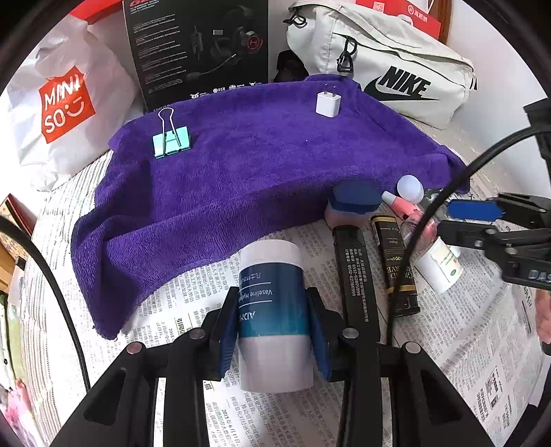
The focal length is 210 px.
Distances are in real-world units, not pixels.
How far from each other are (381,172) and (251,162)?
4.45 inches

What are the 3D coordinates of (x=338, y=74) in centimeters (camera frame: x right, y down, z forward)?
(9.9, -23.7, 26.6)

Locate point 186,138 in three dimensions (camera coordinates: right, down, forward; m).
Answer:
(-0.095, -0.093, 0.204)

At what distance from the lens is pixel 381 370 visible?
0.058m

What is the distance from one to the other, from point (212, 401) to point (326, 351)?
0.077m

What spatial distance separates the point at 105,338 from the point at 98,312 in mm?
18

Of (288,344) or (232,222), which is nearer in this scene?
(288,344)

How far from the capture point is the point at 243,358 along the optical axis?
81 mm

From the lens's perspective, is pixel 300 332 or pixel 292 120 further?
pixel 292 120

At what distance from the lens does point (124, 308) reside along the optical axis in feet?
0.343

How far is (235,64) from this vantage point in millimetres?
266

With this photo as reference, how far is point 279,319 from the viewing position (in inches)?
3.35

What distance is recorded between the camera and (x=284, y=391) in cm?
6.9

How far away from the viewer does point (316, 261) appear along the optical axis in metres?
0.138

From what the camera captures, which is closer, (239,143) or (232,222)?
(232,222)

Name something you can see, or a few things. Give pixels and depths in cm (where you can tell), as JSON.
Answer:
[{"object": "gold-lettered box", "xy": [396, 272], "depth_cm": 12.1}, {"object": "purple towel", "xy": [241, 178], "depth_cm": 17.6}, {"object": "black bar", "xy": [353, 276], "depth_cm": 11.9}, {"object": "blue-and-white Vaseline tube", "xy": [273, 310], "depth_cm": 8.7}, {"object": "newspaper", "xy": [478, 362]}]

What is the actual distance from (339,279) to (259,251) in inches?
2.37

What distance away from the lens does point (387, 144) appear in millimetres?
221
